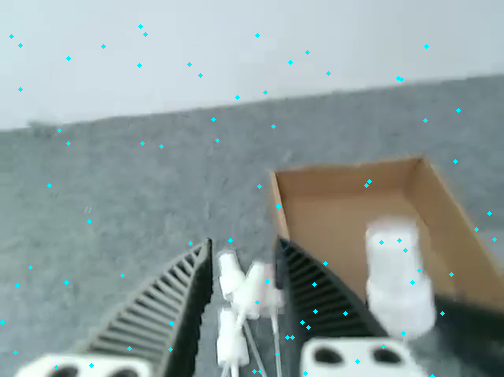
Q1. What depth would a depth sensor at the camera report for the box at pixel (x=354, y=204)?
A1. 40.5 cm.

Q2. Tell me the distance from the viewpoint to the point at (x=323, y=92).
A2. 59.4 cm.

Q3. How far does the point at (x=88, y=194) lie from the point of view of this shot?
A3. 41.6 cm.

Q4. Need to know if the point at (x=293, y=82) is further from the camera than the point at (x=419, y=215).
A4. Yes.

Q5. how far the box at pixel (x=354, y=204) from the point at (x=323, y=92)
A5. 26.2 cm.

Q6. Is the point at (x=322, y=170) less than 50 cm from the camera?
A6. Yes.

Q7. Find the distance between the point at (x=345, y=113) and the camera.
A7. 52.1 cm.

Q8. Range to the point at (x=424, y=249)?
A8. 36.6 cm.

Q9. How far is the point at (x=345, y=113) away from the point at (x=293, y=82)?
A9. 10.8 cm.

